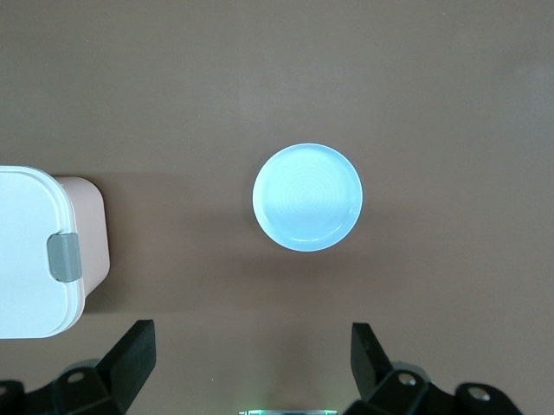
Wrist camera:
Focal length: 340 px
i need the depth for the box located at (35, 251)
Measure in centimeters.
43.9 centimeters.

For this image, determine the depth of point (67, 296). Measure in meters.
0.450 meters.

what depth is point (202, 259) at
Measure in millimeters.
608 millimeters.

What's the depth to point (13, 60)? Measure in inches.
21.5 inches.

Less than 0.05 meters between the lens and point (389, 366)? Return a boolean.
False

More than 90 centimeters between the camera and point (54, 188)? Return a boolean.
False

